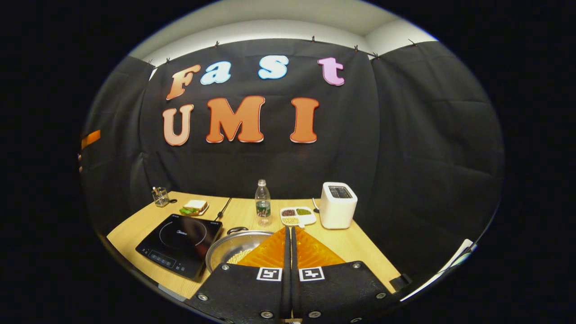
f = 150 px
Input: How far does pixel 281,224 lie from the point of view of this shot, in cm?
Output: 56.2
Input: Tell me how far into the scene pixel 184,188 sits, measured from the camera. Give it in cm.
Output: 84.2
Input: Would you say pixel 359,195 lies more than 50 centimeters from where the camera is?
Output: yes
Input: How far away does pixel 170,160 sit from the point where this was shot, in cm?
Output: 78.5
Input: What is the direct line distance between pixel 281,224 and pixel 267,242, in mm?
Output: 500
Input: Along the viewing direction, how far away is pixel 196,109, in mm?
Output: 724
